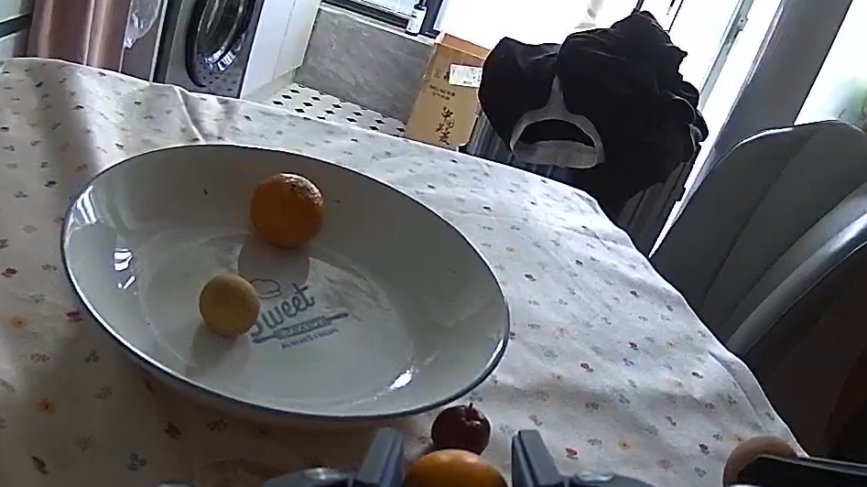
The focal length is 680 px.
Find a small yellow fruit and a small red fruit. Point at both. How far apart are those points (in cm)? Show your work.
Small yellow fruit: pixel (229, 303), depth: about 27.3 cm
Small red fruit: pixel (460, 429), depth: about 27.1 cm
Gap across the image: about 10.9 cm
Depth gap = 27.3 - 27.1 = 0.2 cm
Straight-line distance = sqrt(gap across the image^2 + depth gap^2) = sqrt(10.9^2 + 0.2^2) = 10.9 cm
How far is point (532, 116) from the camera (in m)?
1.261
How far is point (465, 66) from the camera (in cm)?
243.3
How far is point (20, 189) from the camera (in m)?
0.316
